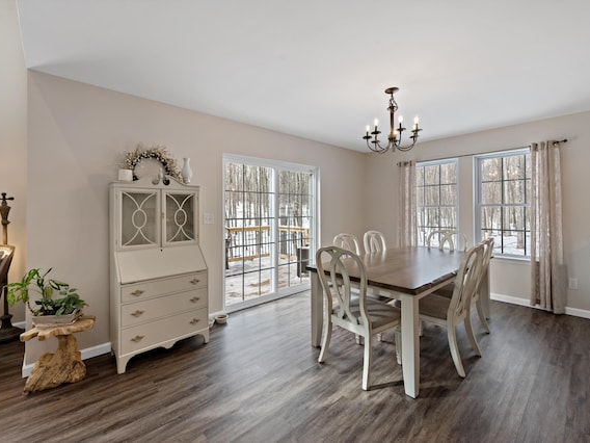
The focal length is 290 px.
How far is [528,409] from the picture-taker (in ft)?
6.36

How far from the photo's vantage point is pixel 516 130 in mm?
3999

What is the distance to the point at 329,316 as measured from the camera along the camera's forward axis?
8.26 ft

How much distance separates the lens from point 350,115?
3.55m

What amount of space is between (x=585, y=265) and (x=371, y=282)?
3192 millimetres

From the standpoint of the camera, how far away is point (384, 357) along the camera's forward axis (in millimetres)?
2615

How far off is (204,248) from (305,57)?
225 centimetres

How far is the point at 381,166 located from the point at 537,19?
142 inches

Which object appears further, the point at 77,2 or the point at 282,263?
the point at 282,263

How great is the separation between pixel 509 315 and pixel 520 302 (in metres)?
0.60

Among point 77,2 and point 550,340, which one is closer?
point 77,2

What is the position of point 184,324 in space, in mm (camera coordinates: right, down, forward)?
(-1041, 970, 2729)

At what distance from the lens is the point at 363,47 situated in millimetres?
2071

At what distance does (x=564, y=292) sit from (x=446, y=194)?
75.6 inches

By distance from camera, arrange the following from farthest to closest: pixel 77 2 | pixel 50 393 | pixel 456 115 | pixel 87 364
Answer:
pixel 456 115
pixel 87 364
pixel 50 393
pixel 77 2

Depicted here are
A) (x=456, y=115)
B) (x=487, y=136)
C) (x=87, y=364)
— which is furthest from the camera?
(x=487, y=136)

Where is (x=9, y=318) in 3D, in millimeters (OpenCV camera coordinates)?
(-3022, 1028, 3044)

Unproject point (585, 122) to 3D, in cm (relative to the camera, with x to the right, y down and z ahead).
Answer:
(344, -118, 354)

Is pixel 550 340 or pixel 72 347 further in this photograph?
pixel 550 340

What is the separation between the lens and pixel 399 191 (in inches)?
198

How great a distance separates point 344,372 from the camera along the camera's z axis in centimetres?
237

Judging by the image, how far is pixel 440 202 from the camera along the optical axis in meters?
4.82

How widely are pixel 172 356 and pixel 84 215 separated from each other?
148 cm
